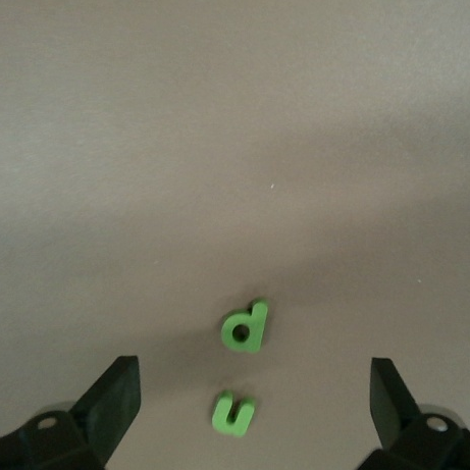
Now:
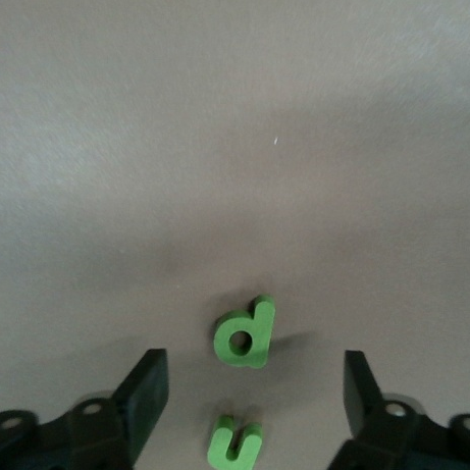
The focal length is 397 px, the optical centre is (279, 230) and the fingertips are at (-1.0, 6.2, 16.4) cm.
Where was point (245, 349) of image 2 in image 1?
[243, 338]
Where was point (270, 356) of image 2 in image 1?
[263, 344]
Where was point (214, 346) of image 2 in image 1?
[221, 334]
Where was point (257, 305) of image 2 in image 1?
[254, 305]
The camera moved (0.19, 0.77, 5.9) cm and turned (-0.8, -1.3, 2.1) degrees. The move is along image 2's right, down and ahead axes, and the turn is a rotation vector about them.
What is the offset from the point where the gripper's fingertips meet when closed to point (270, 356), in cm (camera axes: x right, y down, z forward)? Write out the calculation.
In image 1: (263, 344)
Lens distortion: small
Without the rotation = (263, 344) rotated by (0.8, 1.3, -2.1) degrees = (276, 338)
Disparity in y = 338 − 356 = -18 px
Pixels from centre = 338 − 230 = 108 px
Depth = (focal length × move down − pixels from centre × move ahead) ÷ disparity = (397 × 0.77 − 108 × 5.9) ÷ (-18) = (305.69 − 637.2) ÷ (-18) = -331.51 ÷ (-18) = 18.4 cm
Right of the camera = (x − centre x) × depth ÷ focal length = (270 − 279) × 18.4 ÷ 397 = -0.4 cm
Down from the camera = (y − centre y) × depth ÷ focal length = (356 − 230) × 18.4 ÷ 397 = 5.8 cm
From the fingertips = (right, down, depth) − fingertips = (-0.4, 5.8, 18.4) − (-1.0, 6.2, 16.4) = (0.6, -0.4, 2.0) cm
Would the fingertips close on that exact spot? no
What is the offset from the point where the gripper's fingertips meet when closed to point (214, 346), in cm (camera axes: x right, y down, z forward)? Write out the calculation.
In image 1: (221, 334)
Lens distortion: small
Without the rotation = (221, 334) rotated by (0.8, 1.3, -2.1) degrees = (234, 330)
Disparity in x = 234 − 214 = 20 px
Pixels from centre = 234 − 279 = -45 px
Depth = (focal length × move right − pixels from centre × move ahead) ÷ disparity = (397 × 0.19 − (-45) × 5.9) ÷ 20 = (75.43 − (-265.5)) ÷ 20 = 340.93 ÷ 20 = 17.0 cm
Right of the camera = (x − centre x) × depth ÷ focal length = (214 − 279) × 17.0 ÷ 397 = -2.8 cm
Down from the camera = (y − centre y) × depth ÷ focal length = (346 − 230) × 17.0 ÷ 397 = 5.0 cm
From the fingertips = (right, down, depth) − fingertips = (-2.8, 5.0, 17.0) − (-1.0, 6.2, 16.4) = (-1.8, -1.2, 0.6) cm
Would the fingertips close on that exact spot? maybe
